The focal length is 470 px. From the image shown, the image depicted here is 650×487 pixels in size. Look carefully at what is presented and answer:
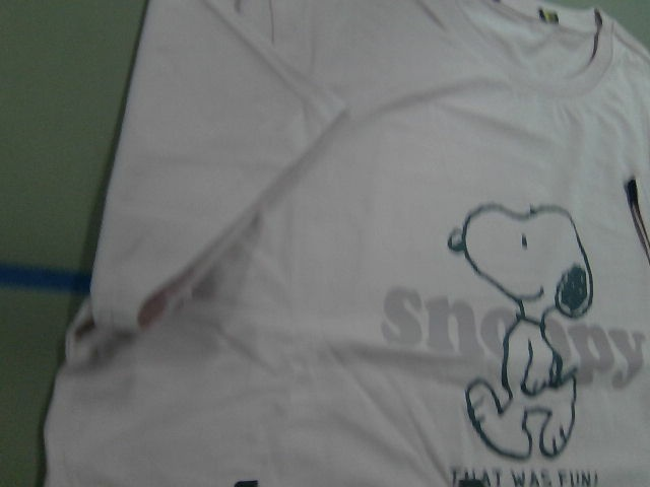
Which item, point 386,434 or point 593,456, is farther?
point 593,456

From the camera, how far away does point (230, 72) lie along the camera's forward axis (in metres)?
0.259

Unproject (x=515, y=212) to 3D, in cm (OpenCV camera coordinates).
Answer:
(12.9, -2.3, 32.1)

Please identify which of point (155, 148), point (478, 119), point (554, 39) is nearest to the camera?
point (155, 148)

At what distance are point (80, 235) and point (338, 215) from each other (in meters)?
0.131

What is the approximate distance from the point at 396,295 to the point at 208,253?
11.0cm

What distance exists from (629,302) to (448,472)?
0.640ft

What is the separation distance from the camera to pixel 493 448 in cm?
27.8

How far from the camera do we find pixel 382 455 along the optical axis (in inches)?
9.87

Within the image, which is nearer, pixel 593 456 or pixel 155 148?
pixel 155 148

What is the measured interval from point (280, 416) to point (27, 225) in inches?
5.76

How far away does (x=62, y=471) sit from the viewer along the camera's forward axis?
196 millimetres

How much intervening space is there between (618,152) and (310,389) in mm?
311

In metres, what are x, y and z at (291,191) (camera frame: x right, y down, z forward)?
(-0.019, -0.030, 0.261)

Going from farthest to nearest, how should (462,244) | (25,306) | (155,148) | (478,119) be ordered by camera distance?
(478,119), (462,244), (155,148), (25,306)

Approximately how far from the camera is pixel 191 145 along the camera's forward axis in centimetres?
24.3

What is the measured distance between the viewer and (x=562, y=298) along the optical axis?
32.2cm

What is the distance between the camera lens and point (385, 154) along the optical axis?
0.290 m

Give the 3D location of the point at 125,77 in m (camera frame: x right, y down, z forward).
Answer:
(-0.101, -0.085, 0.238)

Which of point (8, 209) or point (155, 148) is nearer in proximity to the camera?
point (8, 209)

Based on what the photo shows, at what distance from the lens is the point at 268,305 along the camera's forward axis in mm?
243

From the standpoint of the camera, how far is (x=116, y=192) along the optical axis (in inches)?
8.79

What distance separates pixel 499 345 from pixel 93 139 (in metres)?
0.256
